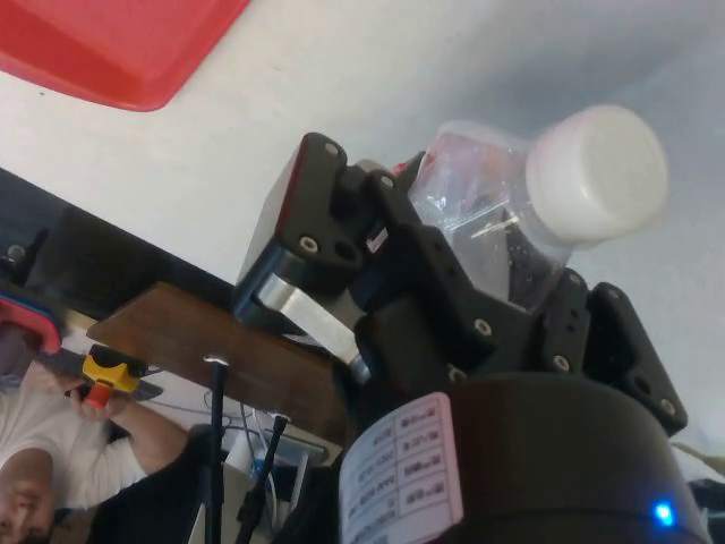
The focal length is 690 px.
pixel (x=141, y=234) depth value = 633 millimeters
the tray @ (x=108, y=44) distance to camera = 400 millimeters
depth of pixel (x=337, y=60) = 365 millimeters
